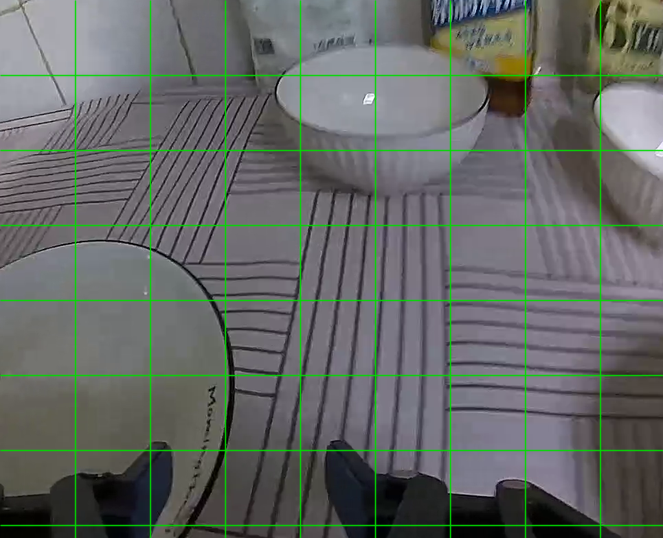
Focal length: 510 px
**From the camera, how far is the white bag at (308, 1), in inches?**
The depth is 14 in.

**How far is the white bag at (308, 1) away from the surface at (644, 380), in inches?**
It comes to 13 in.

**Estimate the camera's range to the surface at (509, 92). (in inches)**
14 in or so.

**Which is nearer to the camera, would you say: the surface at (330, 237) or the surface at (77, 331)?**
The surface at (77, 331) is in front.

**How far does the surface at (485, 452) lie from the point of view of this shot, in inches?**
Looks like 8 in.

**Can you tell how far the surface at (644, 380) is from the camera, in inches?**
That's 8 in.

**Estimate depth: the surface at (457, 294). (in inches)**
Close to 10 in.

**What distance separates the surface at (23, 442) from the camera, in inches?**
Depth: 8 in.

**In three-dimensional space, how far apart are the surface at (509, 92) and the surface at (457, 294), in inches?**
About 8 in apart.

